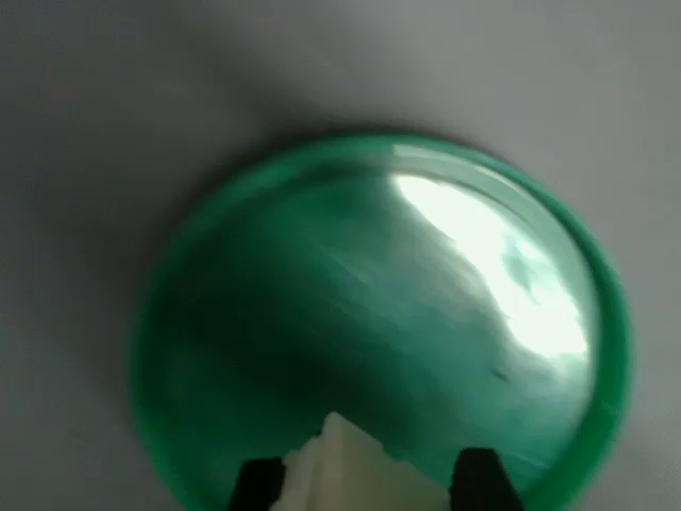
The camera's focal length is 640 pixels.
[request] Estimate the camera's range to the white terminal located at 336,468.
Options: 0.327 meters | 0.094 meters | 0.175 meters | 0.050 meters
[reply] 0.094 meters
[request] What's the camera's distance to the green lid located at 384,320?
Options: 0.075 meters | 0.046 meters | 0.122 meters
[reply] 0.122 meters
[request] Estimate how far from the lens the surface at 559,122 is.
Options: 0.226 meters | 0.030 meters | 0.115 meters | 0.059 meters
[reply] 0.115 meters
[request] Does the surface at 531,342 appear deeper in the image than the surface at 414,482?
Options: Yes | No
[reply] Yes
